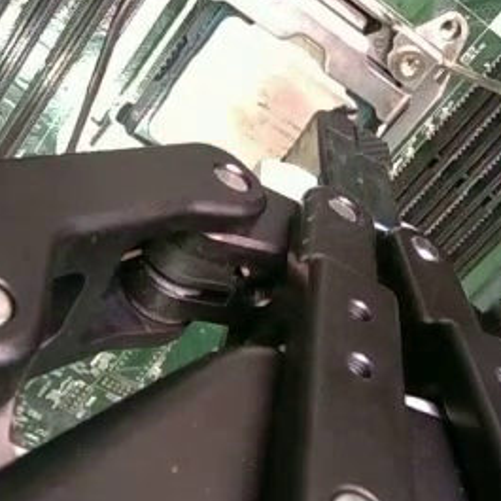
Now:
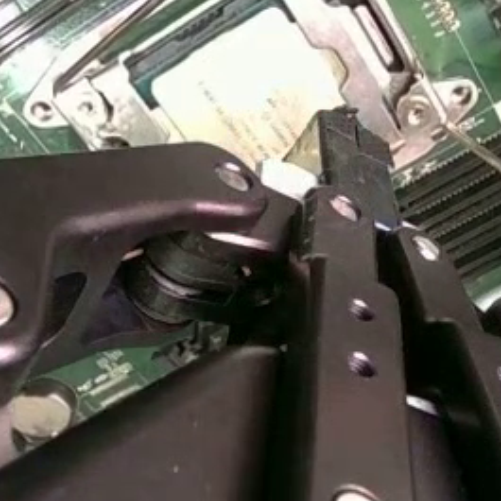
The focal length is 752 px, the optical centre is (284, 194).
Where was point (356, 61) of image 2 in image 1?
[328, 37]
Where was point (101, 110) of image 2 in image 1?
hidden
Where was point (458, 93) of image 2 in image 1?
[447, 28]
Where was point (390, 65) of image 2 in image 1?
[364, 28]
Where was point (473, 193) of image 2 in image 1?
out of view
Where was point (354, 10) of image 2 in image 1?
out of view
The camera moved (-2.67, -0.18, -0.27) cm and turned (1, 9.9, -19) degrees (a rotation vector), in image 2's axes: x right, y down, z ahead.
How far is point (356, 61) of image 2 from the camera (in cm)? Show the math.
Match in image 1: (328, 37)
Lens distortion: small
Corrected for the turn = (328, 37) rotated by (-1, -9.9, 19) degrees = (247, 52)
Parallax in x = 247 − 356 = -109 px
Pixels from centre = 247 − 284 = -37 px
Depth = (focal length × move right − pixels from centre × move ahead) ÷ parallax = (752 × (-2.67) − (-37) × (-0.27)) ÷ (-109) = (-2007.84 − 9.99) ÷ (-109) = -2017.83 ÷ (-109) = 18.5 cm
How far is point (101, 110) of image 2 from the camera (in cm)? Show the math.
Match in image 1: hidden, so can't triangulate
Depth by eye ≈ 18.8 cm
